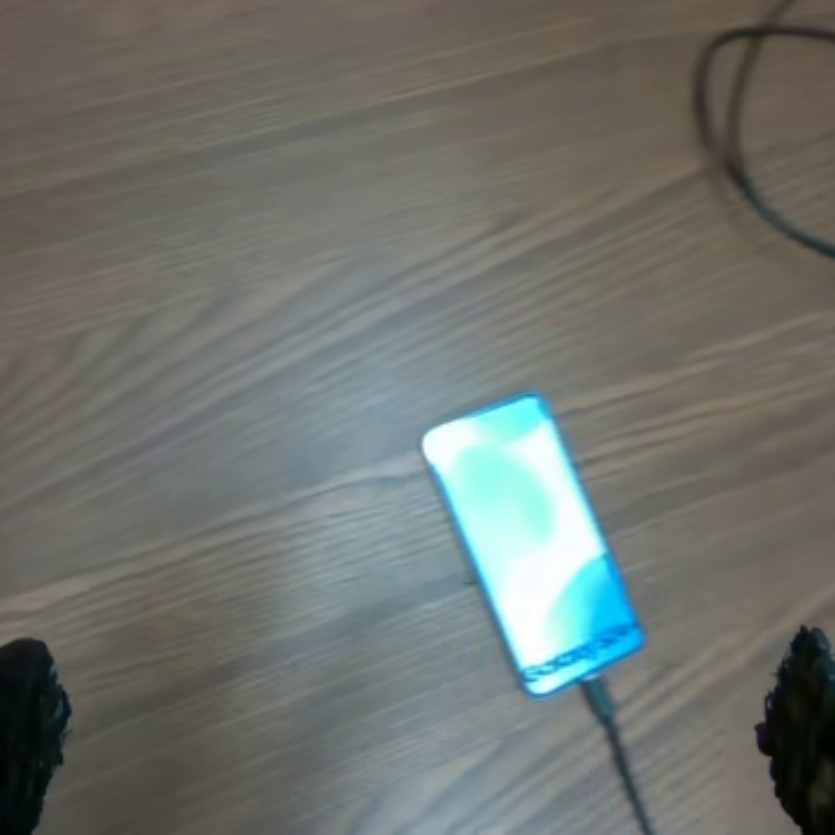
[request] Is the phone at (499, 460) still farther away than 600 millimeters along the line the tool tip is pointing? Write 1 for yes and 0 for no.
[reply] 0
[request] Is the phone at (499, 460) further left than the gripper is? Write 1 for yes and 0 for no.
[reply] 0
